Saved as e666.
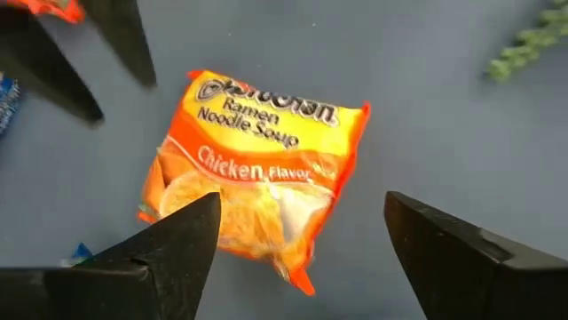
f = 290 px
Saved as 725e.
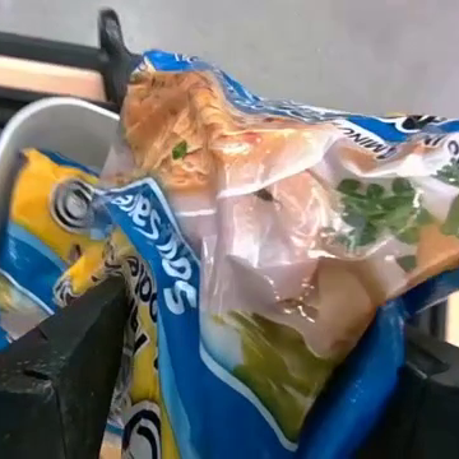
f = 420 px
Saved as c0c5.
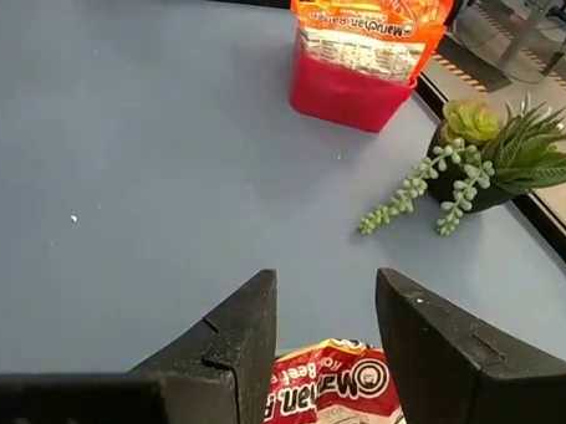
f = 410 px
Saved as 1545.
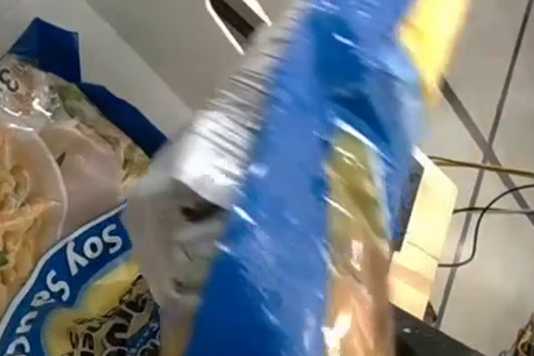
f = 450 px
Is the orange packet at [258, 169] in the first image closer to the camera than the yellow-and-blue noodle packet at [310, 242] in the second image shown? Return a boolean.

False

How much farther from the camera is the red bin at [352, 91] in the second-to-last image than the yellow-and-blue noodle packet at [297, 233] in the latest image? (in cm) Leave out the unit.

35.1

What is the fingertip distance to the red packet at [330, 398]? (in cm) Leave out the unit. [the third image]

7.6

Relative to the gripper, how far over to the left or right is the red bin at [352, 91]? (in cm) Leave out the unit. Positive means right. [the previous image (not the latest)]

4.6

